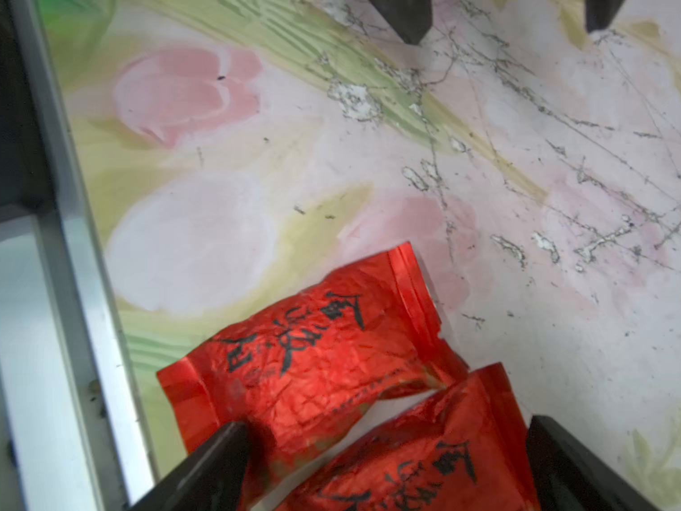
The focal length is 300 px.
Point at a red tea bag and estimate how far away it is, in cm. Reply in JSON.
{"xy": [294, 371], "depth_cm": 9.5}
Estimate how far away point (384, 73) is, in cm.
15.9
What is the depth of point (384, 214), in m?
0.143
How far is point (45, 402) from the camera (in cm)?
11.1
